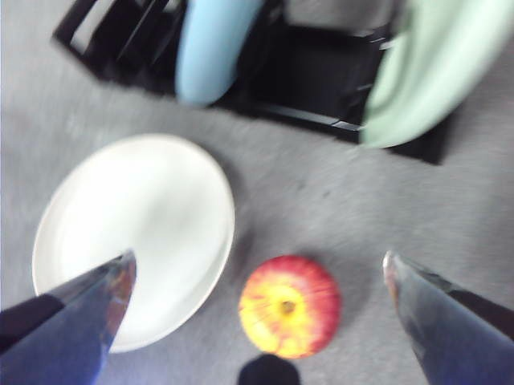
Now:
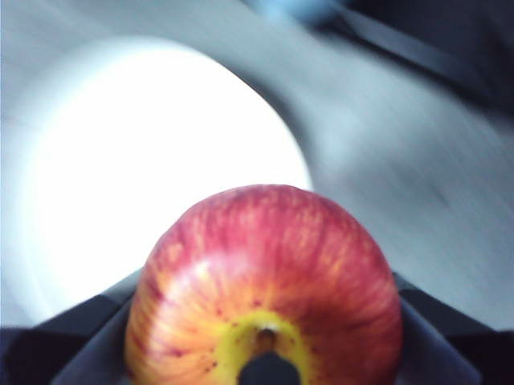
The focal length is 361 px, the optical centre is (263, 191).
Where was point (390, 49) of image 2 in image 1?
[274, 110]
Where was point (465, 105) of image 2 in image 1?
[329, 135]
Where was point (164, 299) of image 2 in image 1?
moved
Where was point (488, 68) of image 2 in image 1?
[335, 110]
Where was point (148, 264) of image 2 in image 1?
moved
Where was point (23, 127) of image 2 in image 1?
[43, 203]
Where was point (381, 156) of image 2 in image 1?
[283, 176]
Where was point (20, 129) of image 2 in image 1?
[41, 205]
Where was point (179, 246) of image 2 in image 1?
moved
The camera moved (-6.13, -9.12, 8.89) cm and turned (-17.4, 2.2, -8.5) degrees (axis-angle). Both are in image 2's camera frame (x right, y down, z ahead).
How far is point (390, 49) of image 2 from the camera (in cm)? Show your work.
Match in image 1: (274, 110)
Lens distortion: small
Without the rotation = (274, 110) rotated by (17.4, -2.2, 8.5) degrees = (283, -15)
Parallax in x = 283 - 390 = -107 px
Pixels from centre = 283 - 263 = 20 px
Depth = (focal length · move right - pixels from centre · move ahead) / parallax = (361 · (-6.13) - 20 · 8.89) / (-107) = (-2212.93 - 177.8) / (-107) = -2390.73 / (-107) = 22.3 cm
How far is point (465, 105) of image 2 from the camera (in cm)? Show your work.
Match in image 1: (329, 135)
Lens distortion: small
Without the rotation = (329, 135) rotated by (17.4, -2.2, 8.5) degrees = (337, 25)
Parallax in x = 337 - 465 = -128 px
Pixels from centre = 337 - 263 = 74 px
Depth = (focal length · move right - pixels from centre · move ahead) / parallax = (361 · (-6.13) - 74 · 8.89) / (-128) = (-2212.93 - 657.86) / (-128) = -2870.79 / (-128) = 22.4 cm
